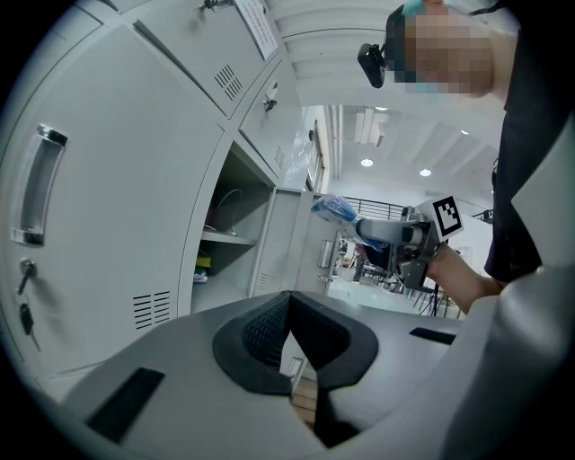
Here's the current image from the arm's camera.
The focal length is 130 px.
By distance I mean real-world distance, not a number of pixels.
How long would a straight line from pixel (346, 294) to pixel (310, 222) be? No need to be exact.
Roughly 103 cm

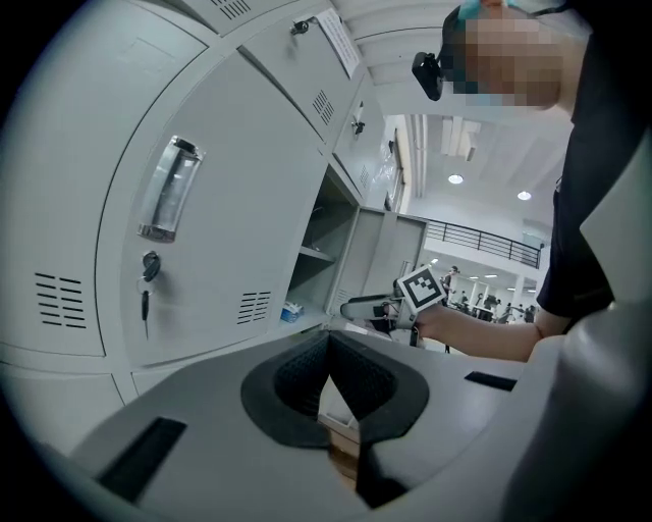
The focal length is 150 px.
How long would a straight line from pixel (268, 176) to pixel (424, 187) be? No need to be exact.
Roughly 641 cm

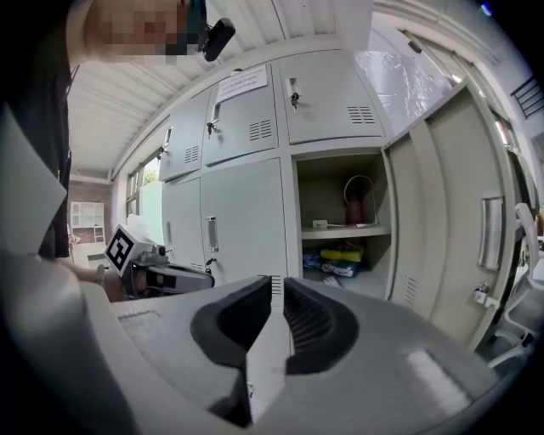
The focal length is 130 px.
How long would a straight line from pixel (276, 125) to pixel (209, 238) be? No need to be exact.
Roughly 40 cm

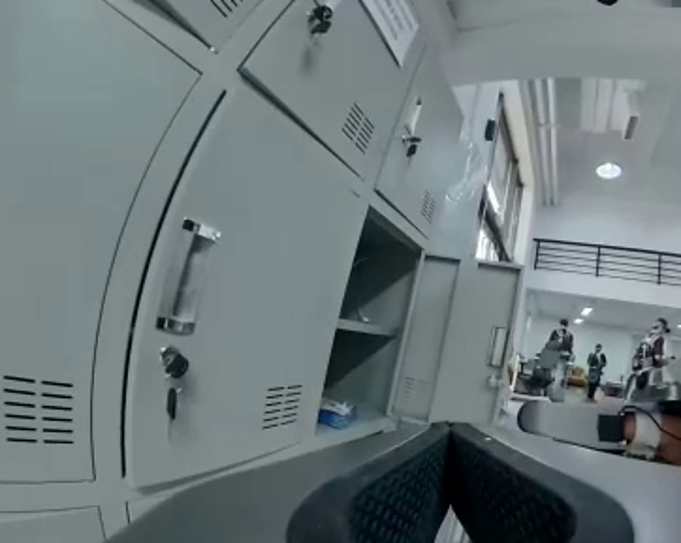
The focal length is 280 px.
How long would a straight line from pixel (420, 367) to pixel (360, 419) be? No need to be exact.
Roughly 19 cm

